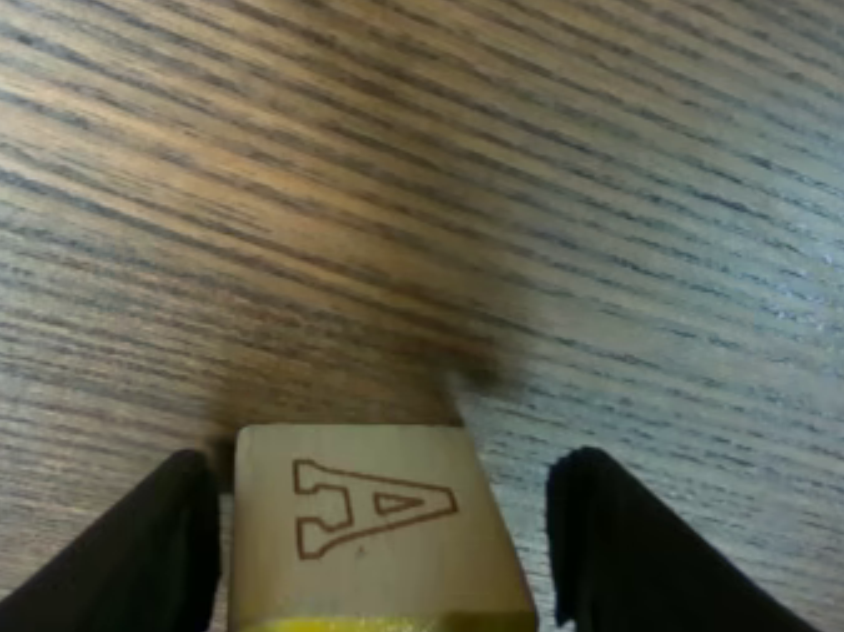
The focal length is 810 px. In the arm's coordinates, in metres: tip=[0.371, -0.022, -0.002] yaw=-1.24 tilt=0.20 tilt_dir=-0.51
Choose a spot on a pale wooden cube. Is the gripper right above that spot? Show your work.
Pale wooden cube: at (375, 553)
Going straight down, the gripper lands at: (387, 491)
Gap right in the image ≈ -0.003 m
Gap up in the image ≈ 0.003 m
Image right, in the arm's axes = (cos(yaw), sin(yaw)) = (cos(-1.24), sin(-1.24)) = (0.325, -0.946)
Image up, in the arm's axes = (-sin(yaw), cos(yaw)) = (0.946, 0.325)
Move = gap right × image right + gap up × image up = -0.003 × (0.325, -0.946) + 0.003 × (0.946, 0.325) = (0.002, 0.004) m
Goal = tip + move = (0.371, -0.022) + (0.002, 0.004) = (0.373, -0.018) m
Length of the move = √(0.002² + 0.004²) = 0.004 m
Lined up (within 0.02 m)? 0.004 < 0.02, so yes
